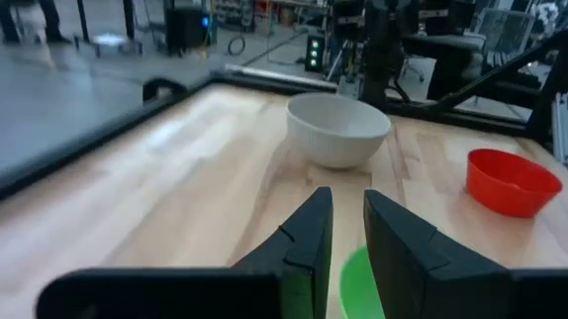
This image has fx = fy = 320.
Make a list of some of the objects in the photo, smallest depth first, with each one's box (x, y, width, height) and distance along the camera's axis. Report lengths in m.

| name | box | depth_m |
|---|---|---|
| red bowl | [466, 149, 96, 69] | 0.485 |
| white bowl | [286, 93, 105, 75] | 0.513 |
| black computer tower | [165, 7, 48, 47] | 3.737 |

